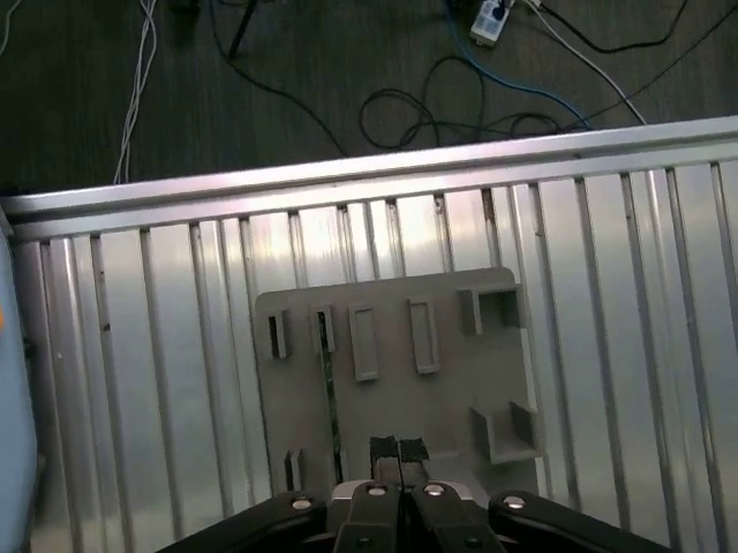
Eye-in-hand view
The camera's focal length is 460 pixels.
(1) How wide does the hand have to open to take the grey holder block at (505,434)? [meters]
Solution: Approx. 0.051 m
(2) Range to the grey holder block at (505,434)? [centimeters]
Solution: Approx. 35.5 cm
